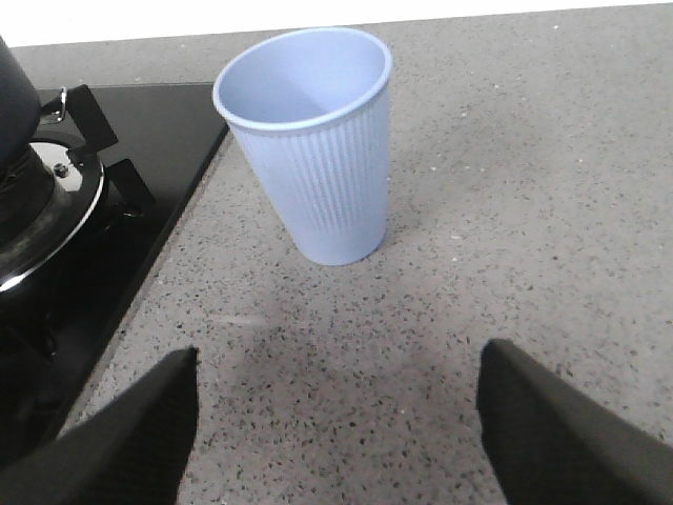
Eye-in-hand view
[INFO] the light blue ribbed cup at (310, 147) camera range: 0.216 m
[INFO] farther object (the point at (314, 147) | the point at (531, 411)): the point at (314, 147)
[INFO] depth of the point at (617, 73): 0.372 m
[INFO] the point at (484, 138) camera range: 0.349 m
